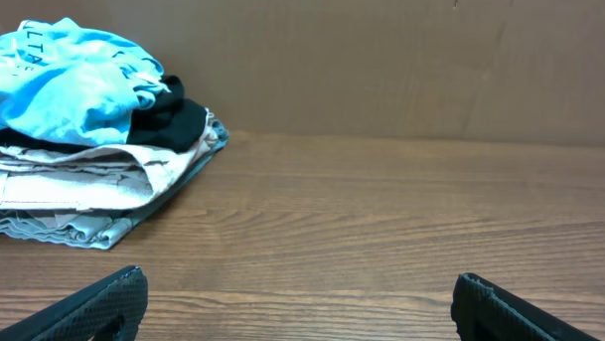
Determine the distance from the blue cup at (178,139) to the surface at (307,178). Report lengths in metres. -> No blue cup in view.
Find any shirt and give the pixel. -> (68,82)
